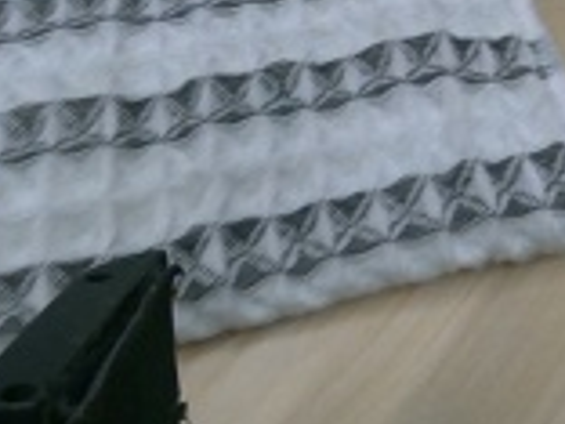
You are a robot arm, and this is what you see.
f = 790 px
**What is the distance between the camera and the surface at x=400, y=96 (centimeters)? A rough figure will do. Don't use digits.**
Sixteen centimetres

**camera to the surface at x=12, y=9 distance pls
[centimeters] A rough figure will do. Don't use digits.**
Eighteen centimetres

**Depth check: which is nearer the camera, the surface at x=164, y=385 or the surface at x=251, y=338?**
The surface at x=164, y=385

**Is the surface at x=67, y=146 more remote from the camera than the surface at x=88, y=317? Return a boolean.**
True

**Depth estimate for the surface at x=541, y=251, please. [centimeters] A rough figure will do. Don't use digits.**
Fifteen centimetres

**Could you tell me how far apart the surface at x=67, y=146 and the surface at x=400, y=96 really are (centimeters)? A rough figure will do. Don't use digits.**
Seven centimetres

